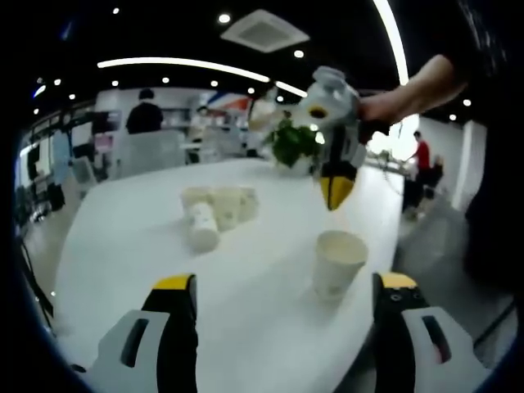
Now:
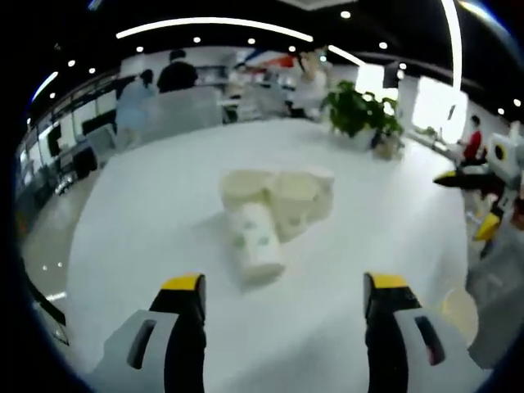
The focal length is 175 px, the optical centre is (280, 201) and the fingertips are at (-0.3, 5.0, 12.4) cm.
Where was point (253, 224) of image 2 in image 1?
[200, 212]
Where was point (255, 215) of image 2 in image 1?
[201, 208]
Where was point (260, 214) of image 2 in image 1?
[205, 208]
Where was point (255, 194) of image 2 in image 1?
[202, 196]
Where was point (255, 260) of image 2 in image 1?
[199, 227]
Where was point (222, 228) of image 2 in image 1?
[182, 226]
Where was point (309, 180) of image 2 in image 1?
[238, 189]
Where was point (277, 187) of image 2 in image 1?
[216, 192]
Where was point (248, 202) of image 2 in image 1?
[198, 202]
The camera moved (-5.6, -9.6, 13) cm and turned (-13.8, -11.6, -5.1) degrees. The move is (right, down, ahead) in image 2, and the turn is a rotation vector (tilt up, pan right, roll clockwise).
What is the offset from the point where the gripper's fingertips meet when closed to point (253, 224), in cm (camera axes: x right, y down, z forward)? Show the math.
Same point in image 1: (200, 212)
Lens distortion: small
Corrected for the turn = (200, 212) rotated by (13.8, 11.6, 5.1) degrees = (240, 165)
Disparity in y = 165 - 224 = -59 px
Pixels from centre = 165 - 201 = -36 px
Depth = (focal length · move down - pixels from centre · move ahead) / disparity = (175 · (-9.6) - (-36) · 13) / (-59) = (-1680 - (-468)) / (-59) = -1212 / (-59) = 20.5 cm
Right of the camera = (x - centre x) · depth / focal length = (253 - 280) · 20.5 / 175 = -3.2 cm
Down from the camera = (y - centre y) · depth / focal length = (224 - 201) · 20.5 / 175 = 2.7 cm
Offset = (right, down, depth) - fingertips = (-3.2, 2.7, 20.5) - (-0.3, 5.0, 12.4) = (-2.9, -2.3, 8.1) cm
Would the fingertips close on that exact spot? no
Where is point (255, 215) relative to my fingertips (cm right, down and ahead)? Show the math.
Same point in image 1: (201, 208)
Lens distortion: small
Corrected for the turn = (201, 208) rotated by (13.8, 11.6, 5.1) degrees = (241, 161)
Disparity in y = 161 - 215 = -54 px
Pixels from centre = 161 - 201 = -40 px
Depth = (focal length · move down - pixels from centre · move ahead) / disparity = (175 · (-9.6) - (-40) · 13) / (-54) = (-1680 - (-520)) / (-54) = -1160 / (-54) = 21.5 cm
Right of the camera = (x - centre x) · depth / focal length = (255 - 280) · 21.5 / 175 = -3.1 cm
Down from the camera = (y - centre y) · depth / focal length = (215 - 201) · 21.5 / 175 = 1.7 cm
Offset = (right, down, depth) - fingertips = (-3.1, 1.7, 21.5) - (-0.3, 5.0, 12.4) = (-2.8, -3.3, 9.1) cm
Would the fingertips close on that exact spot? no
